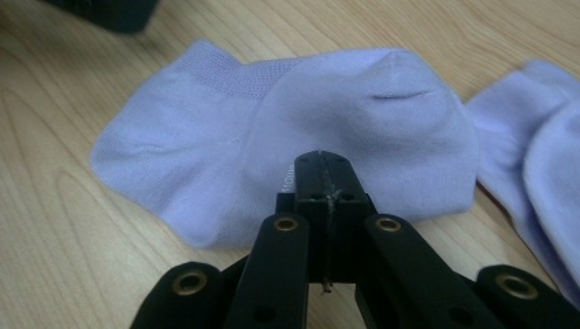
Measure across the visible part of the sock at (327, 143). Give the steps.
True size ≈ 13.8 cm
Opposite edges: (95, 143), (475, 143)
Size in the image = 475 - 95 = 380 px
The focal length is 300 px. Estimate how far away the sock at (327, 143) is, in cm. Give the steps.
Distance from the camera = focal length * true size / size in the image = 300 * 13.8 / 380 = 10.9 cm
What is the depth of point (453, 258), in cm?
10.8
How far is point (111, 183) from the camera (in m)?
0.108
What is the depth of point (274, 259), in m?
0.060
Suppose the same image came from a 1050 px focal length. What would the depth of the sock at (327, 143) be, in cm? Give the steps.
Distance from the camera = focal length * true size / size in the image = 1050 * 13.8 / 380 = 38.1 cm
